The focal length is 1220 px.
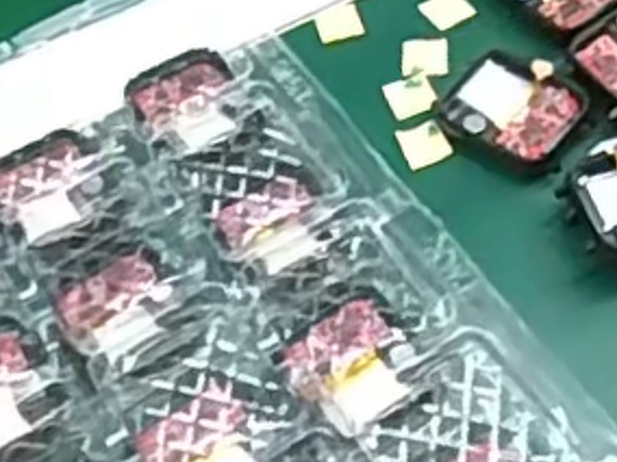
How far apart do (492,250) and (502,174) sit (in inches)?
1.13

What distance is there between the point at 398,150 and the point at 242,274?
7.5cm

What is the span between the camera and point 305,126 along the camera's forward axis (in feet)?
1.25

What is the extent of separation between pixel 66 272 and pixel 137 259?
0.02m

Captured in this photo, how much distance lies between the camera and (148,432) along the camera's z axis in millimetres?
339

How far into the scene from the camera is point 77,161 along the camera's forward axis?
393 mm

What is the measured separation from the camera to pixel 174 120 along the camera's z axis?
15.53 inches

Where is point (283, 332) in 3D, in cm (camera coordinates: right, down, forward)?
(-0.7, 2.9, 34.9)

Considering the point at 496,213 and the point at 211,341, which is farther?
the point at 496,213

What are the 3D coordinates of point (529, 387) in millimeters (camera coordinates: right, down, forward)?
(59, 42, 327)

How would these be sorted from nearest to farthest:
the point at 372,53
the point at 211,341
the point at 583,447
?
the point at 583,447
the point at 211,341
the point at 372,53

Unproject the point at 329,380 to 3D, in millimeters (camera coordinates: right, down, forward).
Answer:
(6, 42, 340)

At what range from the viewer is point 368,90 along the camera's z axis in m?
0.42

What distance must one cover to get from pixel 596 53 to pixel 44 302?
0.646 ft

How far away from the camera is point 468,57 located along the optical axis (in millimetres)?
421

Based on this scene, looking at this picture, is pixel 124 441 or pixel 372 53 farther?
pixel 372 53

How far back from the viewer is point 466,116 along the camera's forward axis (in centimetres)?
40.0

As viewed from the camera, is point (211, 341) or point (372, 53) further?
point (372, 53)

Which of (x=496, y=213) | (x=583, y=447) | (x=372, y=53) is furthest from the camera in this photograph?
(x=372, y=53)

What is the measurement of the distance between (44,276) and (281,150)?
8.2 centimetres

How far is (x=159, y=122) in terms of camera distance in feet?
1.30

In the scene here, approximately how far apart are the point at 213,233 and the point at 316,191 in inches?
1.32

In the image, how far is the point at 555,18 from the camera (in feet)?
1.37
